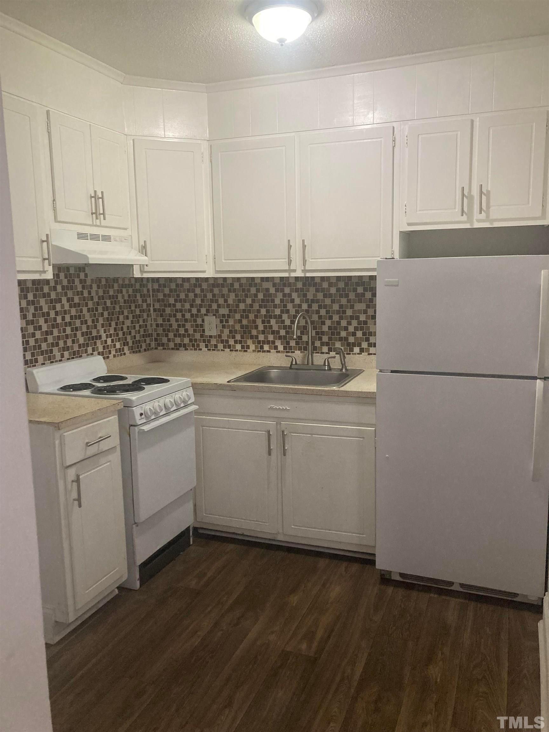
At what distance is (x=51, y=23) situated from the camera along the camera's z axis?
2402 mm

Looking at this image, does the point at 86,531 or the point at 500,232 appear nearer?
the point at 86,531

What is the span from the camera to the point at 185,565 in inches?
118

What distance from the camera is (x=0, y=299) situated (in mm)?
615

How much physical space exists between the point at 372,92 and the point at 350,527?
2.19m

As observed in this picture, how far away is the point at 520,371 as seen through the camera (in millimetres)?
2430

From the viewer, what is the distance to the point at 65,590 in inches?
92.2

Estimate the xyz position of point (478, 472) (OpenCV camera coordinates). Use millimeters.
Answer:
(892, 466, 2545)

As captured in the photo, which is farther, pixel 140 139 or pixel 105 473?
pixel 140 139

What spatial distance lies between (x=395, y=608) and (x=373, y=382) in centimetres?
108

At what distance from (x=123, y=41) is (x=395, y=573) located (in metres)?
2.76

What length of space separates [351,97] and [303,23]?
713mm

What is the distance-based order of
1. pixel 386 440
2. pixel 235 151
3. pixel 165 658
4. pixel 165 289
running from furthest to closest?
pixel 165 289
pixel 235 151
pixel 386 440
pixel 165 658

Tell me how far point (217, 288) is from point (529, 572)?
2.33 metres

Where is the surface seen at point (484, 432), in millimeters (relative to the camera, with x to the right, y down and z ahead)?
(907, 289, 2512)

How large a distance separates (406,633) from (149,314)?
247cm

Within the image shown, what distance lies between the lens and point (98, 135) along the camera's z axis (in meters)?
2.91

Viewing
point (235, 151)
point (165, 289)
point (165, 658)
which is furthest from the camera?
point (165, 289)

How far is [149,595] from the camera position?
2.71m

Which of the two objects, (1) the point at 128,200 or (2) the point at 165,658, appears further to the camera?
(1) the point at 128,200

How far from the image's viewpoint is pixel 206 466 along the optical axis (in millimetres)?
3209

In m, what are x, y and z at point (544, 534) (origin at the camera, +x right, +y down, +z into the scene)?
(1.15, 0.72, 2.48)

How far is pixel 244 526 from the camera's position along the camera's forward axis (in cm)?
318
